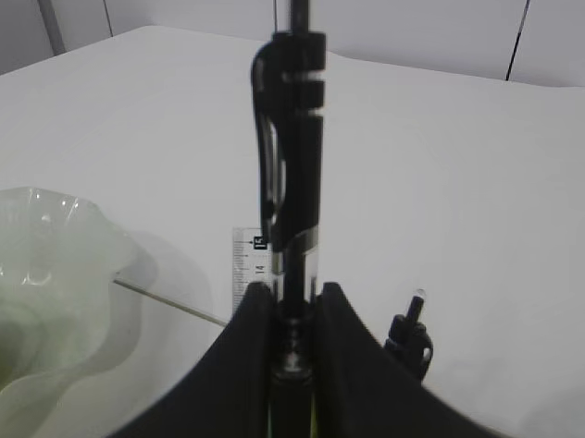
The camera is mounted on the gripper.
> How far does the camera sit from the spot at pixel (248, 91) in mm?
645
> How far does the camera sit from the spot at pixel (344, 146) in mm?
515
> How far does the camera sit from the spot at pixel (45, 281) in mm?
332
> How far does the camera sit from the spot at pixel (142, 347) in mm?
296
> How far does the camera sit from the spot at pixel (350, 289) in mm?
337
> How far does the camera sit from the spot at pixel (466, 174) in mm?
464
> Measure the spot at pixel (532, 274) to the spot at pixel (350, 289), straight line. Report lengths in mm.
140
